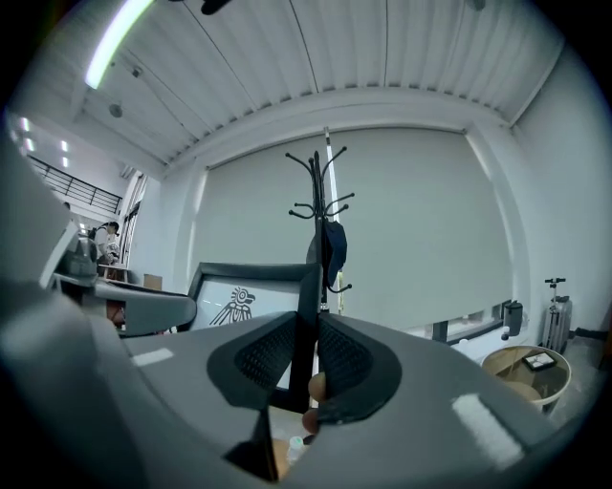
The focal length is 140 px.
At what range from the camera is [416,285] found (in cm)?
87.6

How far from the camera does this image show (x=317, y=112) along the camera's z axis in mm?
1157

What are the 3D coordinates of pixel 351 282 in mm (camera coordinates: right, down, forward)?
(301, 288, 999)

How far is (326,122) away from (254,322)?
5.647 ft

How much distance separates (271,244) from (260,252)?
0.396 ft

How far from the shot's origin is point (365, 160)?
1.143 m

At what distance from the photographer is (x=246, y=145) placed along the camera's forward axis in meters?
1.457

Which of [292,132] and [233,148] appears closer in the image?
[292,132]

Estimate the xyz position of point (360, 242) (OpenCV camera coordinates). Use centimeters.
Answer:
(38.1, -0.3, 103.5)

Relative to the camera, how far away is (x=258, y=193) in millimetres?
1359

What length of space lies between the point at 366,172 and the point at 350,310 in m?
1.128

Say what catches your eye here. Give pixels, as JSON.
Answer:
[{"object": "clear bottle", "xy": [293, 447]}]

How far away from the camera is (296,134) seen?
1334 millimetres

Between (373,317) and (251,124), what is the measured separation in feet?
7.144

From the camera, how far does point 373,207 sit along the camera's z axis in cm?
105.7

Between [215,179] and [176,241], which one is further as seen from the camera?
[215,179]

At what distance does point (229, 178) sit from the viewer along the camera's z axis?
5.047ft

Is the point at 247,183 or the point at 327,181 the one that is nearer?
the point at 327,181
